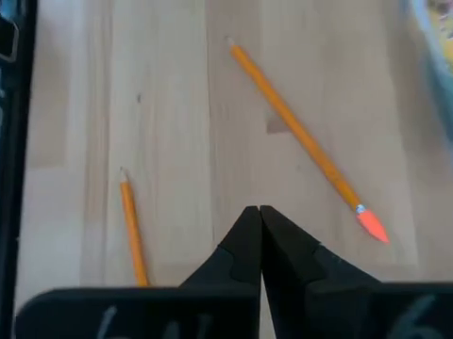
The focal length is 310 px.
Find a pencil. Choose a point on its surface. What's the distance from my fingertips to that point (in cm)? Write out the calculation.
Where the fingertips would meet: pixel (262, 221), depth: about 10.9 cm
Pencil: pixel (368, 219), depth: about 20.9 cm
Forward = object depth - fingertip depth = 20.9 - 10.9 = 10.0 cm
Right of the fingertips: about 8.3 cm
Down from the fingertips: about 1.6 cm
Distance = sqrt(forward^2 + right^2 + down^2) = sqrt(10.0^2 + 8.3^2 + 1.6^2) = 13.1 cm
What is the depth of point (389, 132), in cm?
21.8
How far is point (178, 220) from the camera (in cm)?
24.5
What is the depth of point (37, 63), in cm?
31.6
